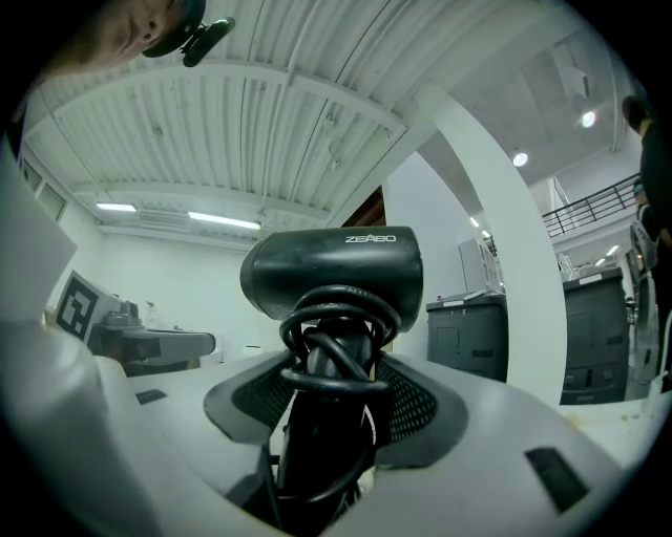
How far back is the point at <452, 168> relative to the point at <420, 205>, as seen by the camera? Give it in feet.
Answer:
5.3 ft.
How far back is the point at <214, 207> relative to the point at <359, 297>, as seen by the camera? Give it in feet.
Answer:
6.6 ft.
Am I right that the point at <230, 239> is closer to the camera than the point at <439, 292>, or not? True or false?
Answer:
False.
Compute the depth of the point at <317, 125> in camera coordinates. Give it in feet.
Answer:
3.9 ft.
